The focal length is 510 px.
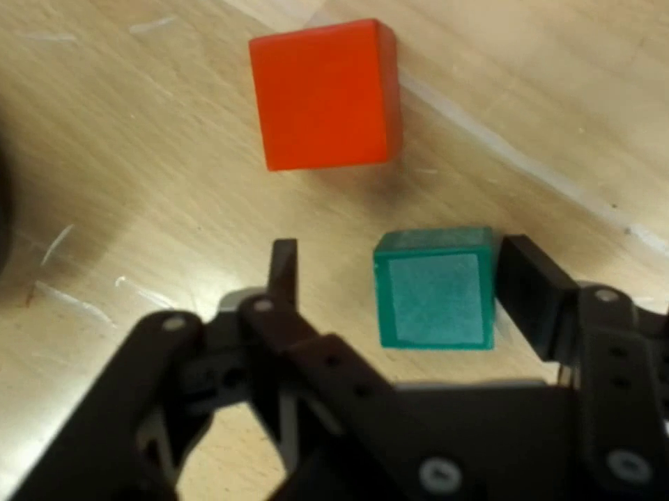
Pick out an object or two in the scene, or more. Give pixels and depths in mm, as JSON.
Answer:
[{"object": "red-orange block", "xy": [327, 97], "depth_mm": 152}, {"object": "pale-topped green block", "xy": [435, 299], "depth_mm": 157}]

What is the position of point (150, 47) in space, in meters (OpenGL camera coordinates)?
(-0.071, 0.079, -0.199)

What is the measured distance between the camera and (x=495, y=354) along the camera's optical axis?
0.187 metres

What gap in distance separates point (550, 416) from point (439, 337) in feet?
0.241

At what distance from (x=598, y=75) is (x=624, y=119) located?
0.052 feet

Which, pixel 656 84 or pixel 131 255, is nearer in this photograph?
pixel 656 84

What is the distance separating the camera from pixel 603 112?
0.525 feet

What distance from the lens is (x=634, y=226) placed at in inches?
6.46

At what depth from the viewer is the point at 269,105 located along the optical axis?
6.20 inches

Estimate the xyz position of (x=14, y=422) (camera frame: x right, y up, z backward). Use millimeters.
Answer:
(-172, -93, -274)

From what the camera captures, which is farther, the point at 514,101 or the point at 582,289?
the point at 514,101

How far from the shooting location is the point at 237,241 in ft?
0.693

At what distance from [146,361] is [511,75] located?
0.139 meters

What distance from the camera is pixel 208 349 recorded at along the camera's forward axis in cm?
11.2

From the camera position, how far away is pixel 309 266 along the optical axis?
0.663ft

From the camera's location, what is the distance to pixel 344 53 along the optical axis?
147mm

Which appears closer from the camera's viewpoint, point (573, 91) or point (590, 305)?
point (590, 305)
